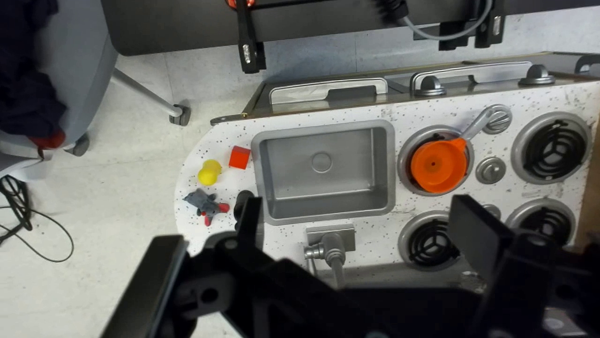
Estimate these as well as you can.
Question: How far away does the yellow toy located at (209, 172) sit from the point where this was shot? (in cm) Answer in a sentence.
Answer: In this image, the depth of the yellow toy located at (209, 172) is roughly 61.0 cm.

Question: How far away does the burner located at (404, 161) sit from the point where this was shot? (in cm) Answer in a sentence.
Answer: In this image, the depth of the burner located at (404, 161) is roughly 61.6 cm.

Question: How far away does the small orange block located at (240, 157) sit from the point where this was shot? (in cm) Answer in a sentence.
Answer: In this image, the depth of the small orange block located at (240, 157) is roughly 57.7 cm.

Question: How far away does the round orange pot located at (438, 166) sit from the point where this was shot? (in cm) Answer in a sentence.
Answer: In this image, the depth of the round orange pot located at (438, 166) is roughly 59.2 cm.

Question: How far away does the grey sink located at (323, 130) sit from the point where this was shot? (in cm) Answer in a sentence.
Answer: In this image, the depth of the grey sink located at (323, 130) is roughly 60.5 cm.

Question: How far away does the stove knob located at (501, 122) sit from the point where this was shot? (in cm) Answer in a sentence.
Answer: In this image, the depth of the stove knob located at (501, 122) is roughly 58.6 cm.

